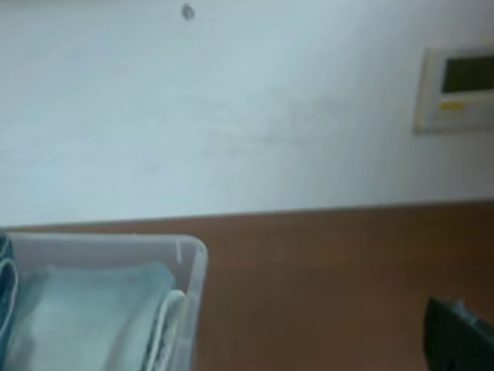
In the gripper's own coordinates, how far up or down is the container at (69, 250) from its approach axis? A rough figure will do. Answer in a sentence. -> The gripper should go 19 centimetres down.
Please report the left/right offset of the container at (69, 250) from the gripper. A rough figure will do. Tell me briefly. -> Something like 13 centimetres to the left.
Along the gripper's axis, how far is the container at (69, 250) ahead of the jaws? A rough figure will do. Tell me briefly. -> Still 30 centimetres.
